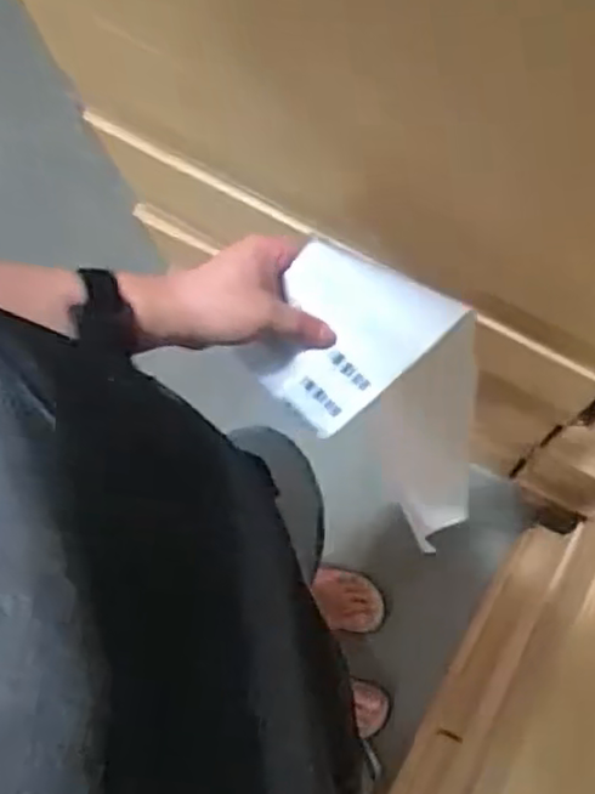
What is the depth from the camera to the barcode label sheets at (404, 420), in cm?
58.1
